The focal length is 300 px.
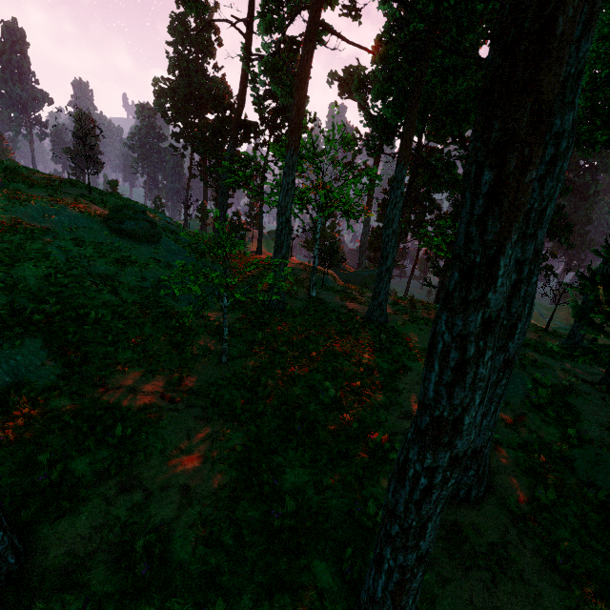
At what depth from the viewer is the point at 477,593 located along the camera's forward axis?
507 cm

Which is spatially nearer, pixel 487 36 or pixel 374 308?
pixel 374 308

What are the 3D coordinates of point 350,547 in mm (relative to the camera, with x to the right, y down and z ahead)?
(792, 4244, 5336)

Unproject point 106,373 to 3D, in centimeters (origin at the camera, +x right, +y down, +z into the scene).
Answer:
(-623, 214, 956)

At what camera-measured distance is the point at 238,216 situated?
39719mm

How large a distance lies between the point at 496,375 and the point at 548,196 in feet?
11.1

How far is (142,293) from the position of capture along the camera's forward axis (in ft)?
49.8

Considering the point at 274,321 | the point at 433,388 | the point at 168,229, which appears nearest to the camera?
the point at 433,388

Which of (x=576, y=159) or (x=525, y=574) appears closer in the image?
(x=525, y=574)

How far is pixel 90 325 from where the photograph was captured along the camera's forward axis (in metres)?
11.1

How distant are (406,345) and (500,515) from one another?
9.45 m

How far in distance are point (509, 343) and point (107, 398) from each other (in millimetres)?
10170

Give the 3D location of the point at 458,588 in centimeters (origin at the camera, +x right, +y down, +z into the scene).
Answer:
(259, 477, 513)

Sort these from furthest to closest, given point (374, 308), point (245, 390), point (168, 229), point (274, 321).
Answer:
point (168, 229) > point (374, 308) > point (274, 321) > point (245, 390)

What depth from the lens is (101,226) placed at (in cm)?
1783

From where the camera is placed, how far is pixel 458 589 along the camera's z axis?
5.12 meters

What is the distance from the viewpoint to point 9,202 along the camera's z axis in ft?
50.9

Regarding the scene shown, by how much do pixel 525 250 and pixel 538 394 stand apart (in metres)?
7.76

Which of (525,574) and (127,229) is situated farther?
(127,229)

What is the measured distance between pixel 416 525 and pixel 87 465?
661cm

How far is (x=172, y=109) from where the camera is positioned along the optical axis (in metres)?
56.3

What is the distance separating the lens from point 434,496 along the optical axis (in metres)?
3.09

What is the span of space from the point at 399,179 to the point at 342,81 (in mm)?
48153
